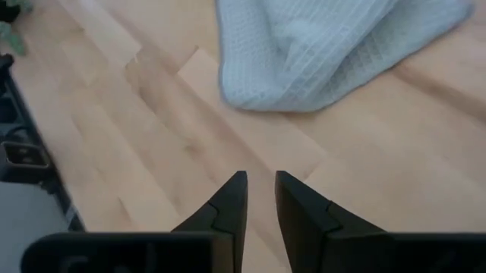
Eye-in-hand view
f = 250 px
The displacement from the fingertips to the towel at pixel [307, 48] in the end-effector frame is four centimetres right, five centimetres up and twelve centimetres forward.
